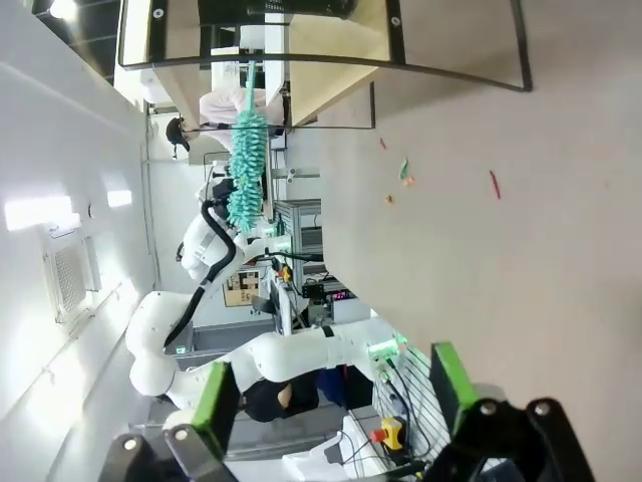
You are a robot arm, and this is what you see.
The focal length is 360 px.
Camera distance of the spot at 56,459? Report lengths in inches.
66.7 inches
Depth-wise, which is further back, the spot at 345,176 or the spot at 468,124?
the spot at 345,176
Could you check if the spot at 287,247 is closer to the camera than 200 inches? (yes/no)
yes
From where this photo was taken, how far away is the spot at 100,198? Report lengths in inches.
134.0 inches
